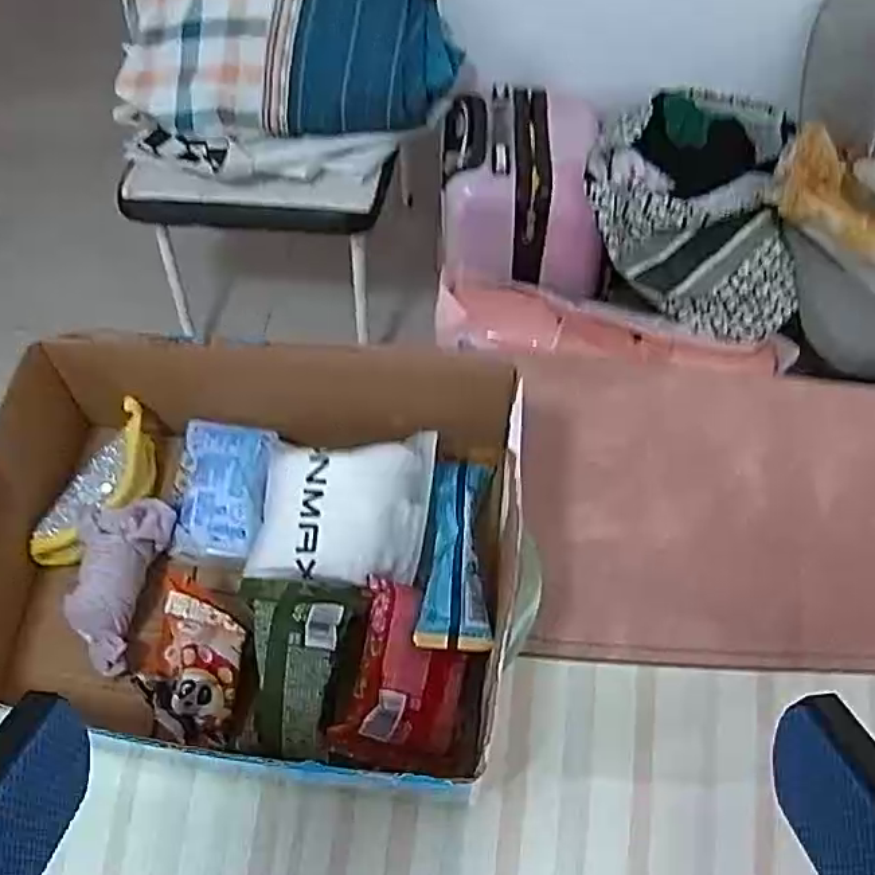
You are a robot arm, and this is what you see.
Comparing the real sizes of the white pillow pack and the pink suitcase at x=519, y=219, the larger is the pink suitcase.
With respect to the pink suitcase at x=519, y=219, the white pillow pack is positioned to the left in the frame.
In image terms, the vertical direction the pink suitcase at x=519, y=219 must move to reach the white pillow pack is down.
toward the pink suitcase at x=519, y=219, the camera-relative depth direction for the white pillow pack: farther
